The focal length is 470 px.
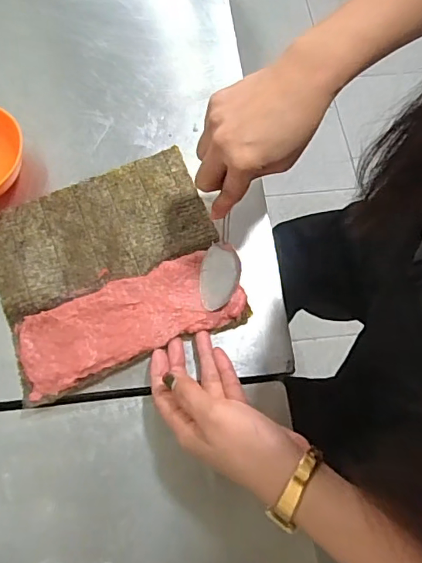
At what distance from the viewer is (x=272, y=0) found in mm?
1506

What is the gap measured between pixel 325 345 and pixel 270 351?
0.82 meters

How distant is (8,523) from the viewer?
0.39 m

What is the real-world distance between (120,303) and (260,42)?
5.071 ft

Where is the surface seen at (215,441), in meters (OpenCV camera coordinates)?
(0.001, 0.095, 0.320)

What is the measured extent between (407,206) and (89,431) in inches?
11.75

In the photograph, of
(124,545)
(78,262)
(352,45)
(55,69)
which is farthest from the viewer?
(55,69)

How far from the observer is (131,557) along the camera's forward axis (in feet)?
1.28

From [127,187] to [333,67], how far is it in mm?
231

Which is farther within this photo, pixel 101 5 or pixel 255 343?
pixel 101 5

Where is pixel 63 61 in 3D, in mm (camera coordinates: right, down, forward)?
(-169, -251, 487)

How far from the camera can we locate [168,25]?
50.0cm

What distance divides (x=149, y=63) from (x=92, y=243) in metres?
0.22

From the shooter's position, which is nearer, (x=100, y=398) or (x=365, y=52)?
(x=365, y=52)

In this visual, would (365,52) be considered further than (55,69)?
No

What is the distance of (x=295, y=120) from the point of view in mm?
311

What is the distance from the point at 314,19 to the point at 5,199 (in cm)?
154.7

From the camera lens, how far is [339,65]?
29.9 centimetres

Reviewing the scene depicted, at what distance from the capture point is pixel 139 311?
1.352ft

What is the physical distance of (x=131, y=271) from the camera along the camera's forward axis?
43.0cm

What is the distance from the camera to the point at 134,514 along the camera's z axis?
1.302 ft

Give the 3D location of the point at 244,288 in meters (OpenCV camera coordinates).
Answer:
(0.029, 0.002, 0.438)

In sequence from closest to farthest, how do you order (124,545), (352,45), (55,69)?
(352,45), (124,545), (55,69)
